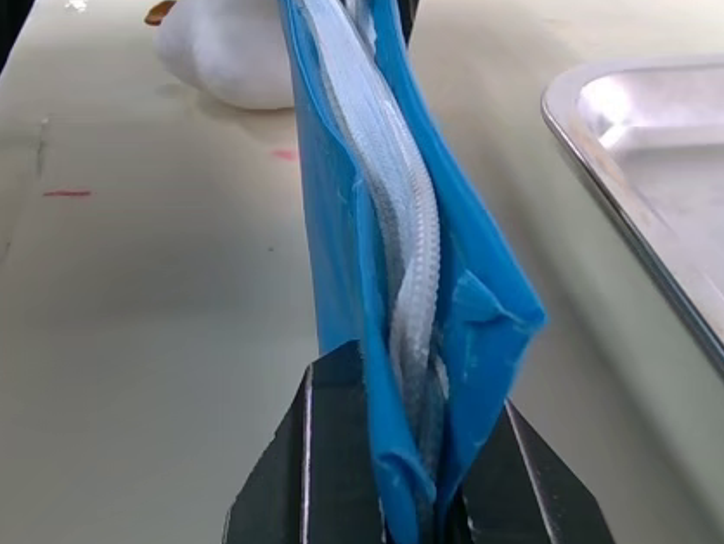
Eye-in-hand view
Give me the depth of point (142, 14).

approx. 36.4 cm

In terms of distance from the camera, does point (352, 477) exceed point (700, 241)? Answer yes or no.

no

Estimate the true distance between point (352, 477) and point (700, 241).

approx. 19.6 cm

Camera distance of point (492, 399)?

approx. 6.6 cm

